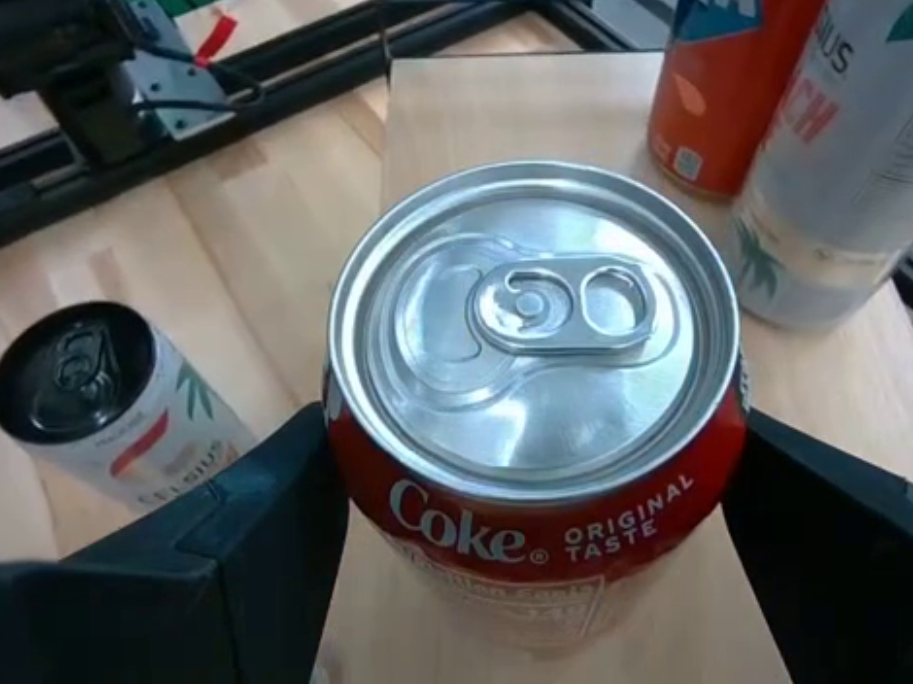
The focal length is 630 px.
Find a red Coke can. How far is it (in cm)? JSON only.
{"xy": [533, 401], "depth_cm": 8.1}
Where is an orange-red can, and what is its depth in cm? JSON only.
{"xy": [727, 82], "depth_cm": 20.8}
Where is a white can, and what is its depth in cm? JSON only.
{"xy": [882, 140], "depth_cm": 15.1}
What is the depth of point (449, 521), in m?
0.08
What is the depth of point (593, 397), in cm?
8.1
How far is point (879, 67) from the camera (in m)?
0.14
